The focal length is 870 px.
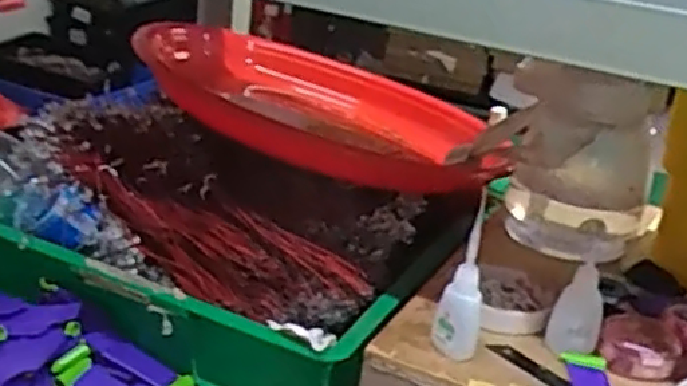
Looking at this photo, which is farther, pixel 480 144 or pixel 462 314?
pixel 480 144

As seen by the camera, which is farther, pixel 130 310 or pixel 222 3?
pixel 222 3

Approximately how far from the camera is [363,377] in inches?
23.86

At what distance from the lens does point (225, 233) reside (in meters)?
0.710

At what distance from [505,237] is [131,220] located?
33.7 cm

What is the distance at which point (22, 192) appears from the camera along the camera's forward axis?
2.422 ft

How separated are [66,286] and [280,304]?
177 mm

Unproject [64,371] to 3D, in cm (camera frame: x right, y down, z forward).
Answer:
(-21.5, 13.8, 65.3)

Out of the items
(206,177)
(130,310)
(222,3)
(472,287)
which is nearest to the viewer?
(472,287)

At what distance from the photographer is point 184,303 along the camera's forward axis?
0.646 metres

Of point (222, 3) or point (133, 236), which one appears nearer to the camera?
point (133, 236)

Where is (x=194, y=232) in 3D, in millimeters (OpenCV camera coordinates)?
(-124, 33, 719)

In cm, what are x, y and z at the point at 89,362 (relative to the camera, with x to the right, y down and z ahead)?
(-19.9, 13.2, 66.4)

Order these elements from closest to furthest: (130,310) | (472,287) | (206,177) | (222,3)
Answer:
(472,287), (130,310), (206,177), (222,3)

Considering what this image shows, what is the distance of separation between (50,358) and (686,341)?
47.7 centimetres

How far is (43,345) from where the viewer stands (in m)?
0.669

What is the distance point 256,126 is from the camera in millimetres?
801

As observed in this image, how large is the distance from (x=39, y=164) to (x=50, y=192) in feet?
0.135

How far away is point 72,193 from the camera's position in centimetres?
74.2

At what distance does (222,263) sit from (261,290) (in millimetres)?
38

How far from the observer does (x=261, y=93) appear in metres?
1.029

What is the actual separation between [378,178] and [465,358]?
24.2cm

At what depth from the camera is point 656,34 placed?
0.558 m
